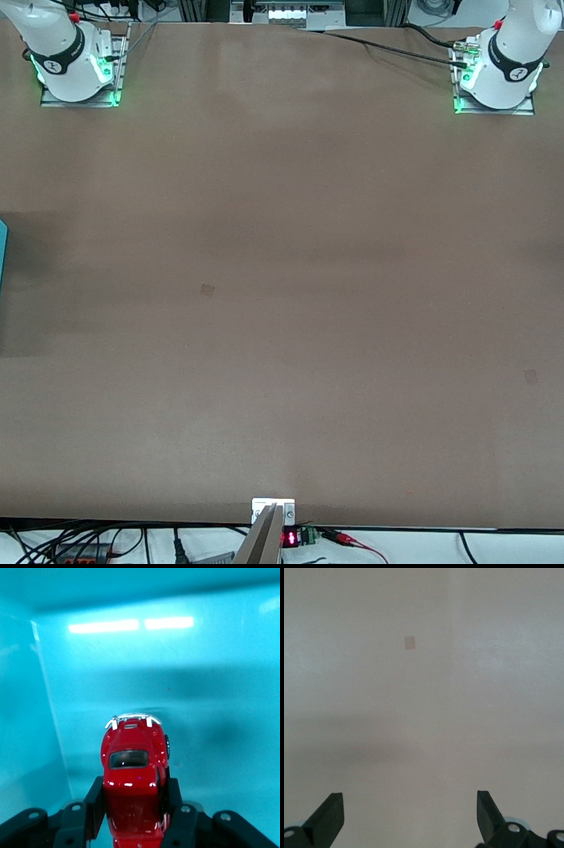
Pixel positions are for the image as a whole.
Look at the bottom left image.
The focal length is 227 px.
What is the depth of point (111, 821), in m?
0.13
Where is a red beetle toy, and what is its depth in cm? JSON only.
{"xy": [135, 786], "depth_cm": 12.9}
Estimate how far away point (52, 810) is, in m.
0.20
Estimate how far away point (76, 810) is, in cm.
11.4
